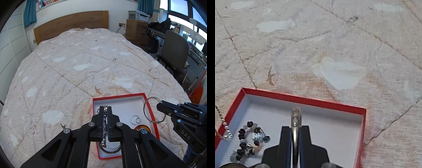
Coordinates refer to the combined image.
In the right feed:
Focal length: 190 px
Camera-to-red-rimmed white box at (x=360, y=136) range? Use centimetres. 25.7 cm.
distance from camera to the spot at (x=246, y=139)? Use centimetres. 27.6 cm.
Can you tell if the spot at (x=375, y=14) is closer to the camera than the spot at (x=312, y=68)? No.
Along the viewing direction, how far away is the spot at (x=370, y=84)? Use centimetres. 33.0 cm.
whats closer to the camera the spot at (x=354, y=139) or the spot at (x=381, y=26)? The spot at (x=354, y=139).
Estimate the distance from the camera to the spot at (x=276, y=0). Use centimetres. 64.9 cm.
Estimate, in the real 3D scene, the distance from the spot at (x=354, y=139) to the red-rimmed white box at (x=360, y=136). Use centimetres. 1.5 cm.
